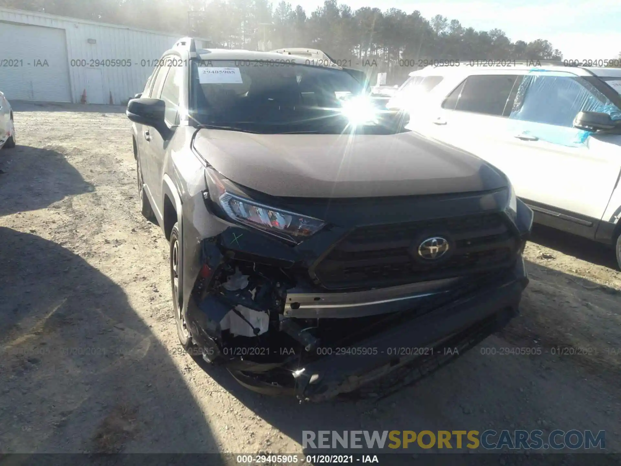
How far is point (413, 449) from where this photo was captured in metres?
2.32

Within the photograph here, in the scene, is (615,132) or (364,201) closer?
(364,201)

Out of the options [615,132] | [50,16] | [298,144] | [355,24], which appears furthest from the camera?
[355,24]

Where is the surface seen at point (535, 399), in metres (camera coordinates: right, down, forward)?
(1.29, 0.95, 2.66)

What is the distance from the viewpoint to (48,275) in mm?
3814

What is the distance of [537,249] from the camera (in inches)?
192

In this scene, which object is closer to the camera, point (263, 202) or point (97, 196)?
point (263, 202)

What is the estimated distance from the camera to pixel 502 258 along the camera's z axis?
95.4 inches

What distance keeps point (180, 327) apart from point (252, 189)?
1.08 m

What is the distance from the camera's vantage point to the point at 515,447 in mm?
2348

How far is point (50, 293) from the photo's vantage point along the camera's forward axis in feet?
11.6

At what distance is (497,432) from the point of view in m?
2.43

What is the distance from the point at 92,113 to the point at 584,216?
16.2 m

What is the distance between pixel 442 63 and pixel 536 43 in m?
23.1

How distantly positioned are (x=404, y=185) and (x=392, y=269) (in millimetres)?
424

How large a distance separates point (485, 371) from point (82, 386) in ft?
7.84

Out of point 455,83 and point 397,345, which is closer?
point 397,345

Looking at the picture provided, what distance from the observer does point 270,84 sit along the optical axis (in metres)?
3.61

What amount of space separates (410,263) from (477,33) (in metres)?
37.8

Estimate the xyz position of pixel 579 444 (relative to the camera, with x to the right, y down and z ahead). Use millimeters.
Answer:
(1381, 1084, 2377)

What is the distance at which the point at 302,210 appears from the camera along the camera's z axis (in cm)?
203

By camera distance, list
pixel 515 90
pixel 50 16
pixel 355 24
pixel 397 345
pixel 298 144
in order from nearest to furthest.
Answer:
pixel 397 345
pixel 298 144
pixel 515 90
pixel 50 16
pixel 355 24

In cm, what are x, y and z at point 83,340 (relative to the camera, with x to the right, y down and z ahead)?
(-146, 69, 298)
